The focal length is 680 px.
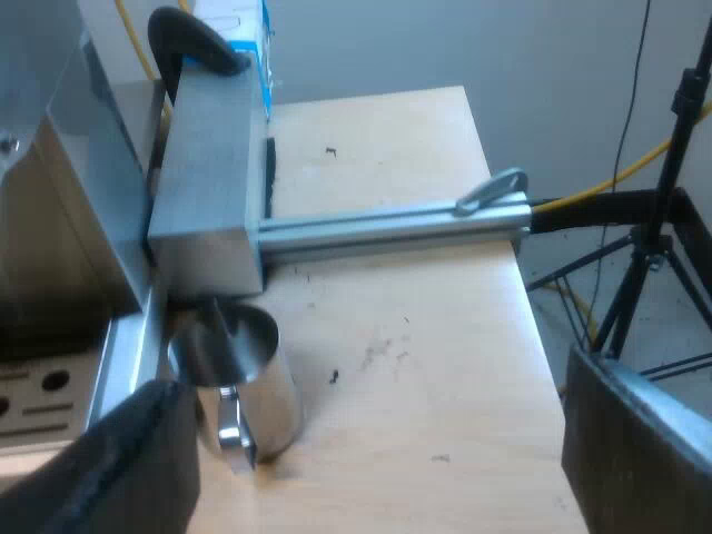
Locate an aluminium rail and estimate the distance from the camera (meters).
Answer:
(389,228), 0.604 meters

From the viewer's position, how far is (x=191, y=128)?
0.643 m

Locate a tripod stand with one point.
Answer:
[656, 223]

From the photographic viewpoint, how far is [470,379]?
1.687 ft

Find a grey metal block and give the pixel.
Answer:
(205,167)

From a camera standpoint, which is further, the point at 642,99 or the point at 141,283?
the point at 642,99

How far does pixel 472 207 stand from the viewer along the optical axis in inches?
23.98

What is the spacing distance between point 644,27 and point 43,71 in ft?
3.785

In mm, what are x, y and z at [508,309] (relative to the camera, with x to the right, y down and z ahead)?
(118, 25, 562)

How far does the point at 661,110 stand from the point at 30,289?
49.77 inches

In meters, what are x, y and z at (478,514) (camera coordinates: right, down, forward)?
(0.073, 0.152, 0.440)

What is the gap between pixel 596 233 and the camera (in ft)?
5.774

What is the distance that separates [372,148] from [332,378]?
12.35 inches

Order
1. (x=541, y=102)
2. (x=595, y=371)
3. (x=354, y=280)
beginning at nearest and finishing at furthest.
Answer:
(x=595, y=371), (x=354, y=280), (x=541, y=102)

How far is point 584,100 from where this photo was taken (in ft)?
4.447

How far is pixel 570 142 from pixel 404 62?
40.1 centimetres

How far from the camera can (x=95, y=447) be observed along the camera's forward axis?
0.080 meters

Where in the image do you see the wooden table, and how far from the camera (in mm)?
(423,345), 542 mm

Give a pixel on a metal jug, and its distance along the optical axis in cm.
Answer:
[239,384], 41.5 cm

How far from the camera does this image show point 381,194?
0.685 m

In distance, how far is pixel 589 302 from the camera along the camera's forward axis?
5.205 feet
